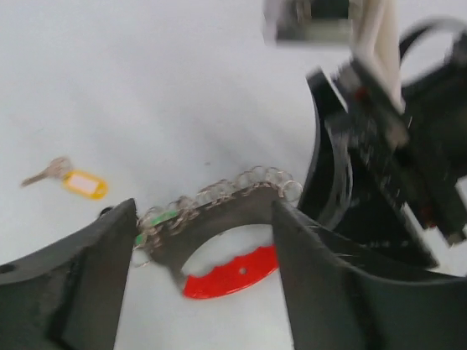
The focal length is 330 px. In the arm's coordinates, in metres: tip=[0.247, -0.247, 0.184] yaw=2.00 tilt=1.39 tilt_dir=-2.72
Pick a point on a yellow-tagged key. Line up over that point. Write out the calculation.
Yellow-tagged key: at (78, 181)
Where the gripper would land: (200, 281)
Offset right in the picture ≈ -0.129 m
Offset up in the picture ≈ 0.100 m
Picture right, in the arm's axes = (cos(yaw), sin(yaw)) = (cos(2.00), sin(2.00)) = (-0.416, 0.909)
Picture up, in the arm's axes = (-sin(yaw), cos(yaw)) = (-0.909, -0.416)
Move = offset right · picture right + offset up · picture up = -0.129 · (-0.416, 0.909) + 0.100 · (-0.909, -0.416) = (-0.037, -0.159) m
New position = tip + move = (0.247, -0.247) + (-0.037, -0.159) = (0.210, -0.406) m
Distance to move = √((-0.037)² + (-0.159)²) = 0.163 m
Already lined up (within 0.02 m)? 0.163 ≥ 0.02, so no
